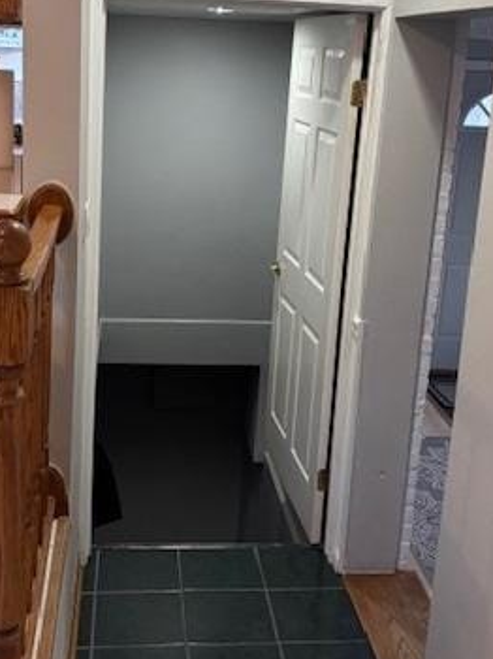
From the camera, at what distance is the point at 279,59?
5.13m

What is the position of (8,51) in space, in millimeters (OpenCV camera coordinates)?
(-1393, -1622, 5007)

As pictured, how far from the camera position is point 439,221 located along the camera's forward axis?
131 inches

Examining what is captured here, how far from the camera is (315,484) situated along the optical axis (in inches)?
149

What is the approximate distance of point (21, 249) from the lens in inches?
53.5

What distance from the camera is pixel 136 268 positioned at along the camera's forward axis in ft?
17.6

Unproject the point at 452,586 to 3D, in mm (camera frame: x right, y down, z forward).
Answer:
(574, 713, 2533)

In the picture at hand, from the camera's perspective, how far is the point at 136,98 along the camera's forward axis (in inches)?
199

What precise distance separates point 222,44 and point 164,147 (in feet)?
2.28

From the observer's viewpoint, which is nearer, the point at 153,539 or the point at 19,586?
the point at 19,586

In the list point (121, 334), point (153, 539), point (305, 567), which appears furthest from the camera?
point (121, 334)

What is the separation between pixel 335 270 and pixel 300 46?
121 cm

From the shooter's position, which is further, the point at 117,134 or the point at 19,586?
the point at 117,134

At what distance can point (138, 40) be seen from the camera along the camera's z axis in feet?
16.3

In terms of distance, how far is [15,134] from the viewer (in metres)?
3.52

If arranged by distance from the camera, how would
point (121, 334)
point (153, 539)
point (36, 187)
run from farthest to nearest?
point (121, 334) > point (153, 539) > point (36, 187)

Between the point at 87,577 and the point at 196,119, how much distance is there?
9.00ft

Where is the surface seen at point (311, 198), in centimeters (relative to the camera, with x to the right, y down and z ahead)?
(29, -58, 387)

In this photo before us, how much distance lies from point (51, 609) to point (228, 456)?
10.9 ft

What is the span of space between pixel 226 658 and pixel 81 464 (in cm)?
86

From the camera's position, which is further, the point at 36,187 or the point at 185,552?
the point at 185,552

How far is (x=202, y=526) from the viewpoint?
474 centimetres

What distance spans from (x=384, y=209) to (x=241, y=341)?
2.44 m
